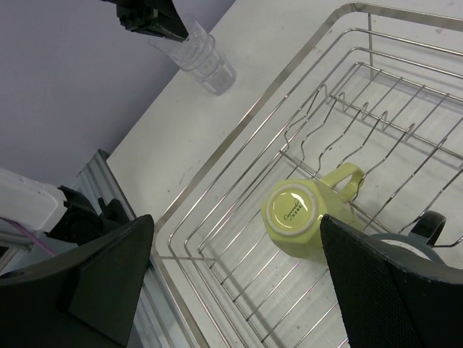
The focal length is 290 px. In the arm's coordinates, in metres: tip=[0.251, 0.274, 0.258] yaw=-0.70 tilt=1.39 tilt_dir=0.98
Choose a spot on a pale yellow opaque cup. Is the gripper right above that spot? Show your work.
Pale yellow opaque cup: pixel (293, 209)
Spot straight below the gripper: (312, 258)
Error right in the image ~ -0.005 m
Error up in the image ~ 0.038 m
Image right, in the arm's axes = (cos(yaw), sin(yaw)) = (cos(-0.70), sin(-0.70)) = (0.765, -0.644)
Image up, in the arm's axes = (-sin(yaw), cos(yaw)) = (0.644, 0.765)
Move = error right * image right + error up * image up = -0.005 * (0.765, -0.644) + 0.038 * (0.644, 0.765) = (0.021, 0.032) m
Goal = tip + move = (0.251, 0.274) + (0.021, 0.032) = (0.272, 0.306) m
Length of the move = sqrt(0.021**2 + 0.032**2) = 0.038 m
Lined up (within 0.02 m)? 0.038 >= 0.02, so no
